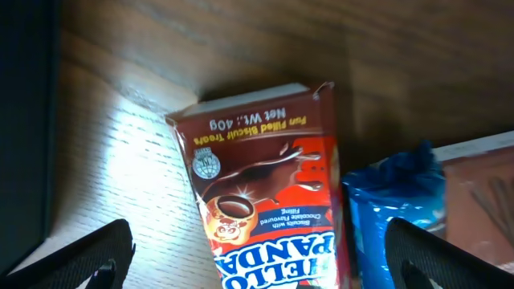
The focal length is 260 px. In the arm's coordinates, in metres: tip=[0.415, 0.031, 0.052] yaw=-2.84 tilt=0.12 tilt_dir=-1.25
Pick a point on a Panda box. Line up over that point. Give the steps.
Panda box: pixel (265, 185)
Where the gripper would land: (254, 212)
Error right in the image ≈ 0.005 m
Error up in the image ≈ 0.012 m
Image right, in the arm's axes = (cos(yaw), sin(yaw)) = (cos(-2.84), sin(-2.84)) = (-0.955, -0.297)
Image up, in the arm's axes = (-sin(yaw), cos(yaw)) = (0.297, -0.955)
Move = error right × image right + error up × image up = 0.005 × (-0.955, -0.297) + 0.012 × (0.297, -0.955) = (-0.001, -0.013) m
Target = tip + move = (0.415, 0.031) + (-0.001, -0.013) = (0.414, 0.018) m
Distance to move = √((-0.001)² + (-0.013)²) = 0.013 m
Lined up before the move (within 0.02 m)? 0.013 < 0.02, so yes
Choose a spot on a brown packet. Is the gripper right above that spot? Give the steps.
Brown packet: pixel (482, 193)
Where the gripper would land: (254, 212)
Error right in the image ≈ 0.111 m
Error up in the image ≈ 0.001 m
Image right, in the arm's axes = (cos(yaw), sin(yaw)) = (cos(-2.84), sin(-2.84)) = (-0.955, -0.297)
Image up, in the arm's axes = (-sin(yaw), cos(yaw)) = (0.297, -0.955)
Move = error right × image right + error up × image up = 0.111 × (-0.955, -0.297) + 0.001 × (0.297, -0.955) = (-0.106, -0.034) m
Target = tip + move = (0.415, 0.031) + (-0.106, -0.034) = (0.309, -0.003) m
Distance to move = √((-0.106)² + (-0.034)²) = 0.111 m
Lined up (within 0.02 m)? 0.111 ≥ 0.02, so no
